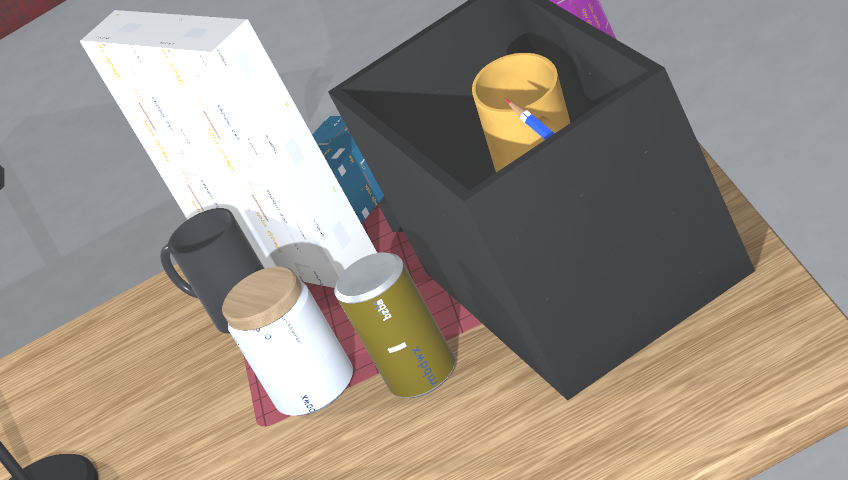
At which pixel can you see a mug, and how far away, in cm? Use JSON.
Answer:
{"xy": [210, 259], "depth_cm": 219.2}

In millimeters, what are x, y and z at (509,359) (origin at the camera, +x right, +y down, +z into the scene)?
(76, 106, 2010)

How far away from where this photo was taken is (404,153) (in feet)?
6.293

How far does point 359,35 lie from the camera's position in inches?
185.31

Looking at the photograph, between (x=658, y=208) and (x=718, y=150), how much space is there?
192.1cm

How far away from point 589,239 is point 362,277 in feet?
0.726

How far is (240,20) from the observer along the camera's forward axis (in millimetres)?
2098

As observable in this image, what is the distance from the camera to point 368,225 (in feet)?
7.538

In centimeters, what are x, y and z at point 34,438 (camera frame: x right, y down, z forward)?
(-38.6, 19.7, 224.8)

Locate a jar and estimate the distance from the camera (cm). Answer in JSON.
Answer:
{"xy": [287, 341], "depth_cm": 202.5}

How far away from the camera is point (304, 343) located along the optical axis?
203.3 centimetres

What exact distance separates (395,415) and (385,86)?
0.304 meters

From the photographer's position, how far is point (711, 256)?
1.934 m

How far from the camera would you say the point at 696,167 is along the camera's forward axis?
6.216 ft

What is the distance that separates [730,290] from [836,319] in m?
0.121

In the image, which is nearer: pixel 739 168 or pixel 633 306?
pixel 633 306

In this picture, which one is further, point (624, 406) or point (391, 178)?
point (391, 178)

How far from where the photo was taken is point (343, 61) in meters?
4.643

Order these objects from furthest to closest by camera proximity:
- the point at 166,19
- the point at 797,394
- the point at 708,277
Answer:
the point at 166,19 → the point at 708,277 → the point at 797,394
